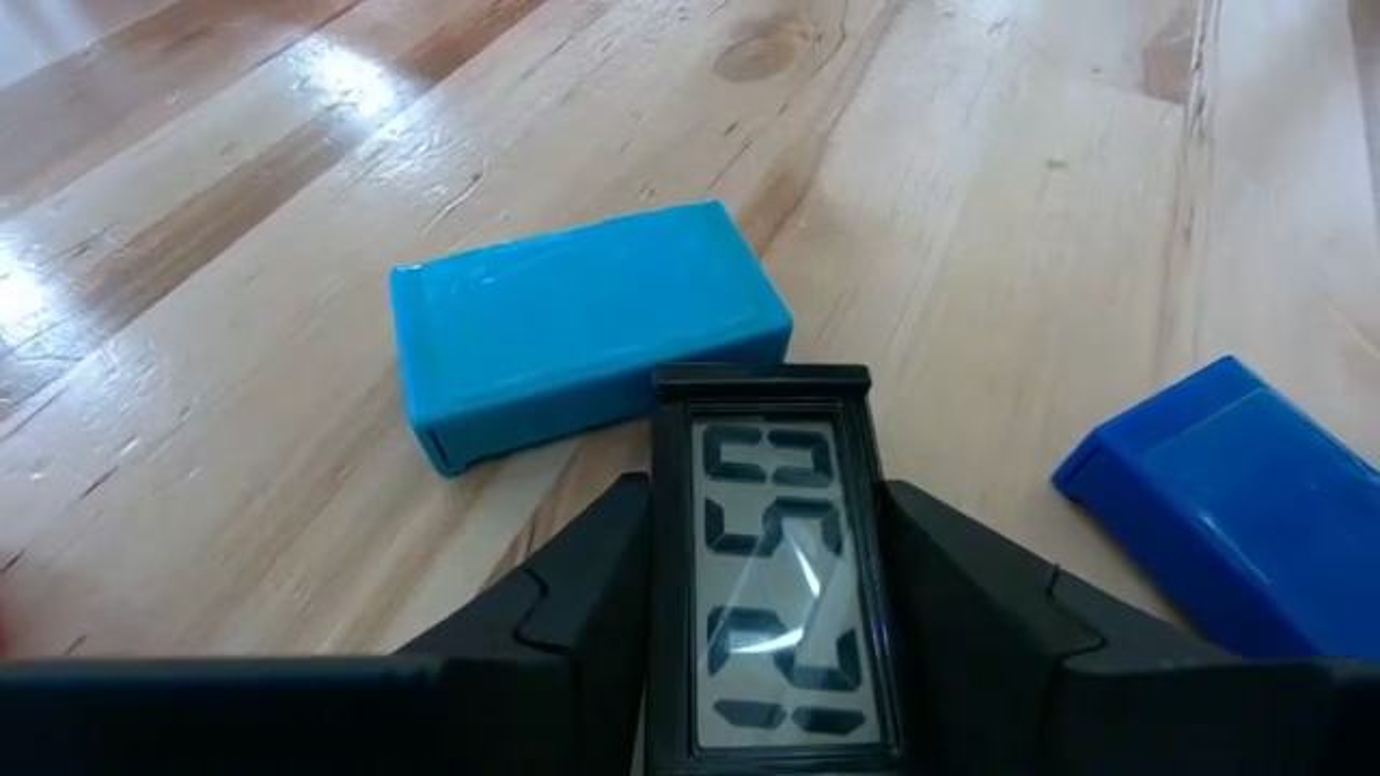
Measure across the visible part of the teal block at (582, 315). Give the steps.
Actual span ≈ 3.4 cm
Opposite edges: (556, 234), (616, 421)
Apparent span = √((616 − 556)² + (421 − 234)²) = 196 px
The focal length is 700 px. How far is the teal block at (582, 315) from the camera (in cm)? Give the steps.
Depth = focal length × actual span ÷ apparent span = 700 × 3.4 ÷ 196 = 12.1 cm
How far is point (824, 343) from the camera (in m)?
0.129
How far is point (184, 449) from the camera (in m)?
0.110
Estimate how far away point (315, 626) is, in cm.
9.7
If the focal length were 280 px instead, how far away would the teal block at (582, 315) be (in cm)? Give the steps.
Depth = focal length × actual span ÷ apparent span = 280 × 3.4 ÷ 196 = 4.9 cm
